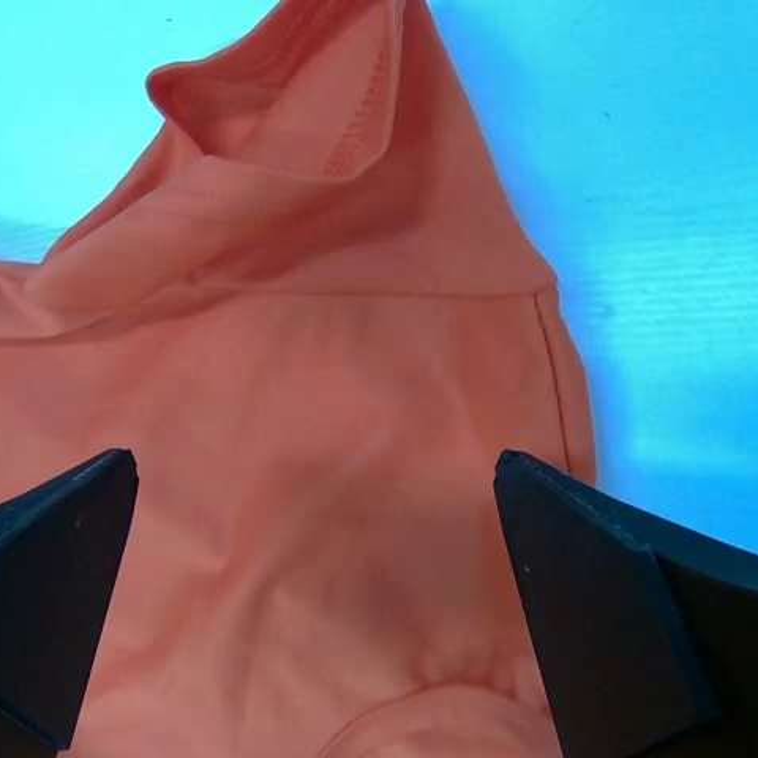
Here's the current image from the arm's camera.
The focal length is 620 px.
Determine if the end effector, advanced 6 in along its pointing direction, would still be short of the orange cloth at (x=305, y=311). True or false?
false
